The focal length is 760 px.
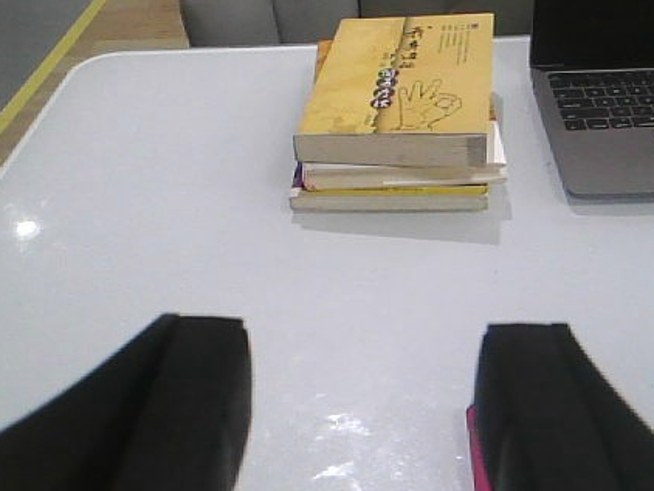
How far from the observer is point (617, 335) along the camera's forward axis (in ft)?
1.55

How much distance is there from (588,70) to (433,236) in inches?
11.05

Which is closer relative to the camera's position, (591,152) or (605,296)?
(605,296)

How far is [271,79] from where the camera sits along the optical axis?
2.510ft

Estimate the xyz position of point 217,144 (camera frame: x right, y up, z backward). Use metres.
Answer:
(-0.097, 0.090, -0.679)

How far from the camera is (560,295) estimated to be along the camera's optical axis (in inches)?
19.73

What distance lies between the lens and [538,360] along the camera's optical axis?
0.10 meters

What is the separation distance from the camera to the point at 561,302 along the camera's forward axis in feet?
1.63

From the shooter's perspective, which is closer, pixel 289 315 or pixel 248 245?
pixel 289 315

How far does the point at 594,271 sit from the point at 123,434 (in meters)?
0.47

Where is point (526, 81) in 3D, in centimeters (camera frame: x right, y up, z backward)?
(19.4, 16.0, -72.4)

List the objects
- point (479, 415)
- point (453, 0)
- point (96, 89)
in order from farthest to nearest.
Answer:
point (453, 0), point (96, 89), point (479, 415)

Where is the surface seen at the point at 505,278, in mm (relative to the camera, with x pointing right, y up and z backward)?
(123, -22, -518)

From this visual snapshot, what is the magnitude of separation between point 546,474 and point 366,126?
0.49 m

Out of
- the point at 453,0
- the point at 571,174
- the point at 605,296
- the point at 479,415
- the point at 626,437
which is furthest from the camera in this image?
the point at 453,0

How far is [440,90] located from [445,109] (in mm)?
30

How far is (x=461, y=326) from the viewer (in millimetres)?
489

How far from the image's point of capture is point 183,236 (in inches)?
22.96

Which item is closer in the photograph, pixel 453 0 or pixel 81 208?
pixel 81 208

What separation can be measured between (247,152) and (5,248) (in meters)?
0.20

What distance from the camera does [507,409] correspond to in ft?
0.31

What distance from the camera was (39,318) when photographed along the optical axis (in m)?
0.53

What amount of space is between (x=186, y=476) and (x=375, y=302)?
43.0 cm
